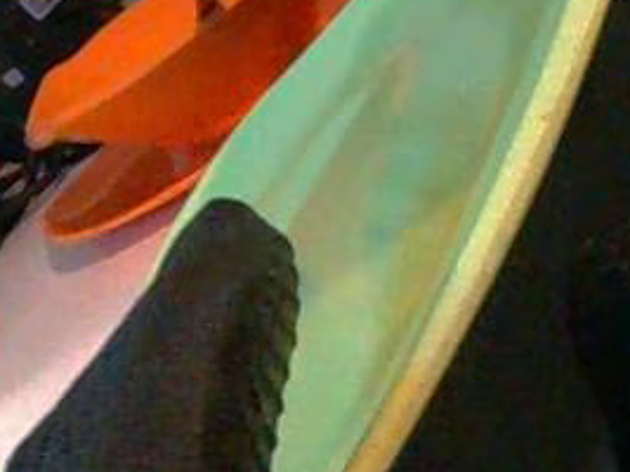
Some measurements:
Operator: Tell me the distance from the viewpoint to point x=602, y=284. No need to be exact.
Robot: 9 centimetres
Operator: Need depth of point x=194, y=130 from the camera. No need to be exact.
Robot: 42 centimetres
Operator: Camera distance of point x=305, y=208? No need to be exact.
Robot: 22 centimetres
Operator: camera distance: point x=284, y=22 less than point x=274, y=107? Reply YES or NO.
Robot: NO
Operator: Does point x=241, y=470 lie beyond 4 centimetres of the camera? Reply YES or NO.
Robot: YES
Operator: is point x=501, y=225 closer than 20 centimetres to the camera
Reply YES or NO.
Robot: YES
